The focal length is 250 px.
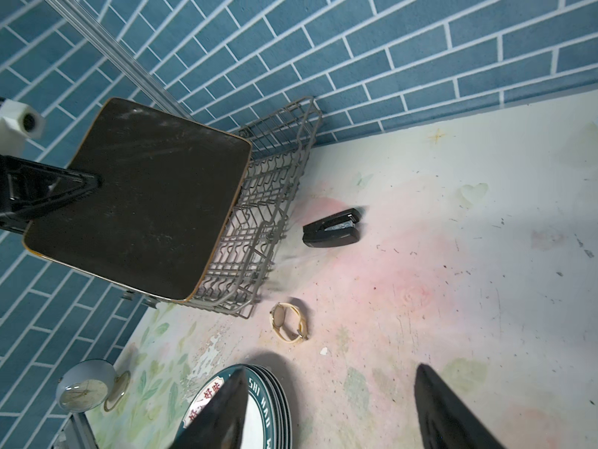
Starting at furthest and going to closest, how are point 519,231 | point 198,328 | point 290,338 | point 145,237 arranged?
1. point 198,328
2. point 290,338
3. point 145,237
4. point 519,231

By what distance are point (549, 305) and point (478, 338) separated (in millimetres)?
72

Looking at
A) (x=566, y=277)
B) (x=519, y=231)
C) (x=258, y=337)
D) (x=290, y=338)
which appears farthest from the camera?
(x=258, y=337)

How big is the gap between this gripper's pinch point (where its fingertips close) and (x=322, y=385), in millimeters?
264

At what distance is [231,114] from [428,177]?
1.774 feet

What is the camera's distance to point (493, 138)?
350 millimetres

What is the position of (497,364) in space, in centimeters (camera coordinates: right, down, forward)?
(19.2, 12.6, 22.0)

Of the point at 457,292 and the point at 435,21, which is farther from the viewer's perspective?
the point at 435,21

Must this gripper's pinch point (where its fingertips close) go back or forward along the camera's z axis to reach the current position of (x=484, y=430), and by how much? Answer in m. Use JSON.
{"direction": "back", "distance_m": 0.036}

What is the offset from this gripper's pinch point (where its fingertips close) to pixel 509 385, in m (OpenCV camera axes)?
(0.183, 0.084, 0.115)

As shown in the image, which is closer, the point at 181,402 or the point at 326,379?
the point at 326,379

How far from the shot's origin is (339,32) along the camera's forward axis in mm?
428

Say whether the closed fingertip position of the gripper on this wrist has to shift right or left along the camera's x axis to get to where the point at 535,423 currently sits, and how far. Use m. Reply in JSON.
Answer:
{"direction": "right", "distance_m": 0.189}

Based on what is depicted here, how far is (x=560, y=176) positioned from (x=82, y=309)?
0.941m

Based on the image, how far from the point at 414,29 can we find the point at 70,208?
0.526 metres

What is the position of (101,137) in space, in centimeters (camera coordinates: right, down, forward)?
(-25.1, -10.3, 35.7)

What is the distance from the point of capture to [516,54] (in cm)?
34.0

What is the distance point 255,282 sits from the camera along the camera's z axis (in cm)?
48.2

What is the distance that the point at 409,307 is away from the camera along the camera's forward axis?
0.981 feet

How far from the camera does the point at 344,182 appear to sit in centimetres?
49.3

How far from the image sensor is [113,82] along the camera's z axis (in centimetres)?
68.2

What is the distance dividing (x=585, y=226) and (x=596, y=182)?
0.185 ft

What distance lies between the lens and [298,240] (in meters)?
0.485

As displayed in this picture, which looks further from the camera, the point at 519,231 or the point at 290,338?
the point at 290,338

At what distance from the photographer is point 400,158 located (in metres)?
0.437

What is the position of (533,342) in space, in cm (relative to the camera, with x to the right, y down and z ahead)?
(22.1, 10.3, 21.2)

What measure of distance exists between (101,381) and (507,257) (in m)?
0.743
